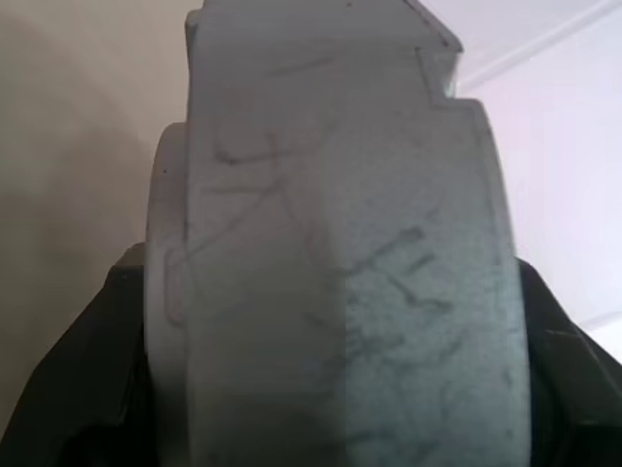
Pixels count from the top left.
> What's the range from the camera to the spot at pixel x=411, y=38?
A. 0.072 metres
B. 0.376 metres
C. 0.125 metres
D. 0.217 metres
A.
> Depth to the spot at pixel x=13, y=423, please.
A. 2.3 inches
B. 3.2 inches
A.
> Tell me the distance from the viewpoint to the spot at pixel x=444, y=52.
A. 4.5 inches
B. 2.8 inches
B.
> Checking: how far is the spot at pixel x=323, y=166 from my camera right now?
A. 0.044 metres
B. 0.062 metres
B.
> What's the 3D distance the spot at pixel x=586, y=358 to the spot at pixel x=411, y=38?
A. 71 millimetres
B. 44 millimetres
B.
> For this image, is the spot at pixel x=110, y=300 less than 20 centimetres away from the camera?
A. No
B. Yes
B.
